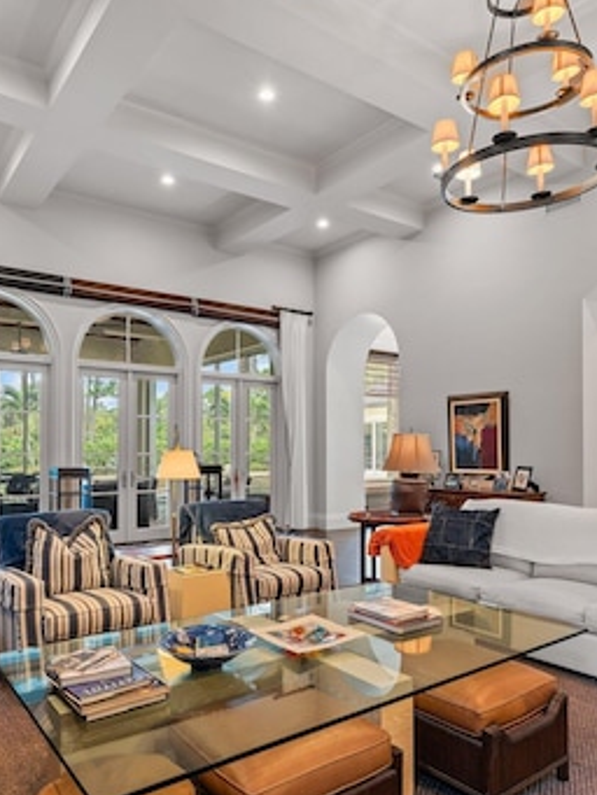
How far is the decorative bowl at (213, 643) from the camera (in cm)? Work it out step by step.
Opposite edges: (162, 647), (253, 636)
Real span ~ 35.0 cm
Span in the image = sqrt((253 - 162)**2 + (647 - 636)**2) = 92 px
Focal length ~ 620 px
Distance from the camera = focal length * real span / span in the image = 620 * 35.0 / 92 = 235.9 cm
